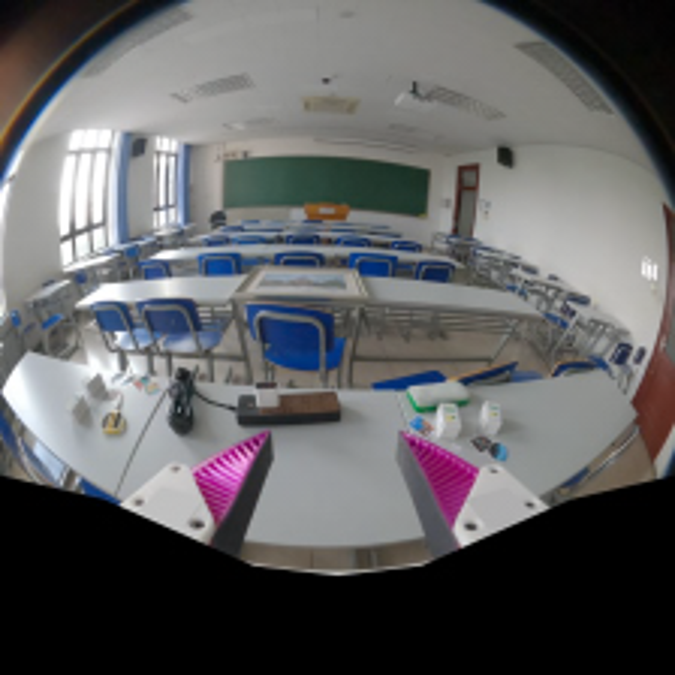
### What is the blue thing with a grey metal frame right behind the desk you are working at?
It is a chair.

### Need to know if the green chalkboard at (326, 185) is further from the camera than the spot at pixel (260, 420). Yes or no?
Yes

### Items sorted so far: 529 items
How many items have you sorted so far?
529 items

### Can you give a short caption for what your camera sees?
Gripper over a desk in an empty classroom

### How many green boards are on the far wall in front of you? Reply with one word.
One

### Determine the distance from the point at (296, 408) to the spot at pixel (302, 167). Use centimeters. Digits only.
684.6

